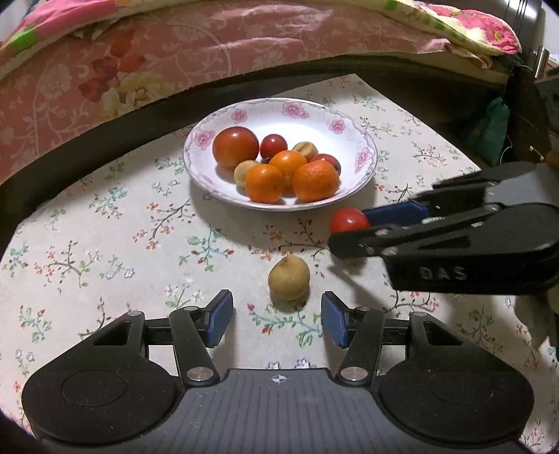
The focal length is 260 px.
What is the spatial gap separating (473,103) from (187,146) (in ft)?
3.20

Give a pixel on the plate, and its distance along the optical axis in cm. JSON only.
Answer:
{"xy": [363, 163], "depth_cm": 22.6}

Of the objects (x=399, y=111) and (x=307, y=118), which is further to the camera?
(x=399, y=111)

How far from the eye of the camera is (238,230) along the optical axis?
21.0 cm

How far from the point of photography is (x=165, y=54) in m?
0.22

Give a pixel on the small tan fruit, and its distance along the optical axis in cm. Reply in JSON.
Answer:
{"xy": [289, 277], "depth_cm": 16.2}

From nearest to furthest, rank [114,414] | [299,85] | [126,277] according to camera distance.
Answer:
1. [114,414]
2. [126,277]
3. [299,85]

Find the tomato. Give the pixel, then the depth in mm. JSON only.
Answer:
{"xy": [349, 219], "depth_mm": 176}

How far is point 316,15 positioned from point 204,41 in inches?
6.44

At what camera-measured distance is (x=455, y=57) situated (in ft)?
1.38

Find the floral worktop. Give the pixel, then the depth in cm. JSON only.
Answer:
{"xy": [104, 244], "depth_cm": 19.6}

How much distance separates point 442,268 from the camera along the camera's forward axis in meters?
0.09

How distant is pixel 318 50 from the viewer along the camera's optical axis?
0.972 ft

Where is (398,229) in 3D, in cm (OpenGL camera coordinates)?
(6.4, 0.3, -12.4)

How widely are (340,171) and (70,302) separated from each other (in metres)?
0.26

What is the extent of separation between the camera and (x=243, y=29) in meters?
0.24

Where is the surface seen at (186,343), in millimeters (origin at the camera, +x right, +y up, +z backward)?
(-29, -35, -76)

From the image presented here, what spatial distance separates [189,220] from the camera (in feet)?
0.71

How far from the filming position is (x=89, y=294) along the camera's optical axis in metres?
0.17

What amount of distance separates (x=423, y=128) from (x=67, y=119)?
0.47 m

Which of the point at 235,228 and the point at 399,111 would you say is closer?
the point at 235,228
